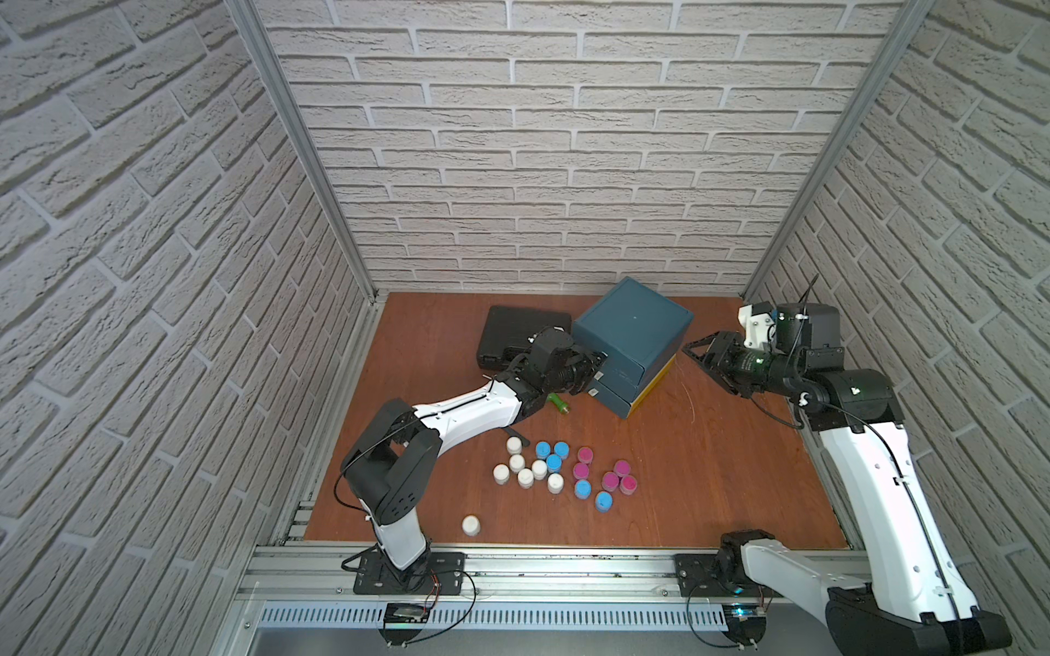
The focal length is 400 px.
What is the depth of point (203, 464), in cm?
64.9
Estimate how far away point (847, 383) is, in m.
0.438
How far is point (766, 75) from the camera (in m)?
0.805
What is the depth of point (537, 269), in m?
1.200
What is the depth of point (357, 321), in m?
1.209
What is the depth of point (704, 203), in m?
1.029
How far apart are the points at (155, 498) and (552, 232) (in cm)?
94.7
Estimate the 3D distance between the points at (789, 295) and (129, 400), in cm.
135.1
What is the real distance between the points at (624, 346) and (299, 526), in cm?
78.5
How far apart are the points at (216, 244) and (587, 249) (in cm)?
83.7
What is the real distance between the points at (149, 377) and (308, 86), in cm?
63.1
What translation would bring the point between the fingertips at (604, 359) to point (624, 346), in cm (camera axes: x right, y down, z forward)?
4.0, -2.9, -1.8
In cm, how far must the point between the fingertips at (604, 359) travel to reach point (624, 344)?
5.4
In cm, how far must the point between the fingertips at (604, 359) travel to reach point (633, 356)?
6.8
